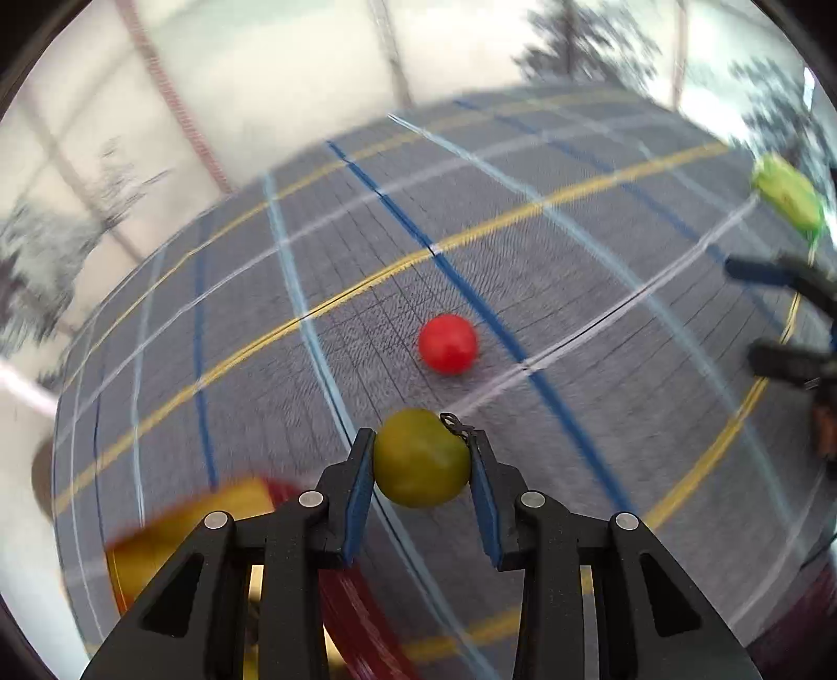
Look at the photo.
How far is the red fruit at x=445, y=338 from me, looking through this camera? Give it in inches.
About 6.3 inches.
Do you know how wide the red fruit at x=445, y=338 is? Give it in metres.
About 0.030 metres.
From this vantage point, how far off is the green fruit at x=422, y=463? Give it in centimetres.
About 10.2 centimetres.
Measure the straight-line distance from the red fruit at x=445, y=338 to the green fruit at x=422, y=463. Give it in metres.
About 0.073 metres.
